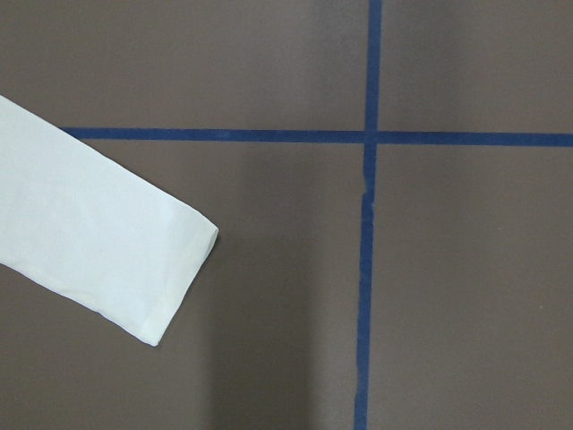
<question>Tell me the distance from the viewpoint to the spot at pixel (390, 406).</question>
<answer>32 centimeters</answer>
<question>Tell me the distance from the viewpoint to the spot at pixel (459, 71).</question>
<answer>32 centimeters</answer>
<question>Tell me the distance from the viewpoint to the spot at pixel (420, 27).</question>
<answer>33 centimeters</answer>
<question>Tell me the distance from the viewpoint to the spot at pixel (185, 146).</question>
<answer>35 centimeters</answer>
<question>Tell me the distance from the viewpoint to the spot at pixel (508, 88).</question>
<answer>32 centimeters</answer>
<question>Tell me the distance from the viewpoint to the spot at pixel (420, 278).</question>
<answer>32 centimeters</answer>
